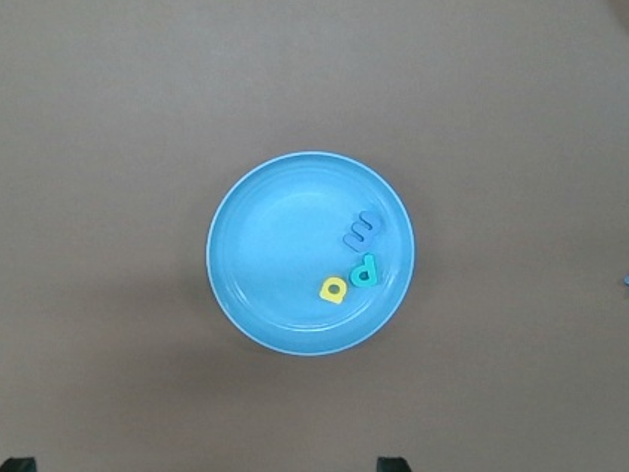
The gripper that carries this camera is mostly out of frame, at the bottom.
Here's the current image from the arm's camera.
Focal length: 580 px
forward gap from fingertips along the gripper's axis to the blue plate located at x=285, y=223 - 40cm.
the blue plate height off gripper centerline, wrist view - 6cm up.
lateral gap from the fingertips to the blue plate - 5cm right.
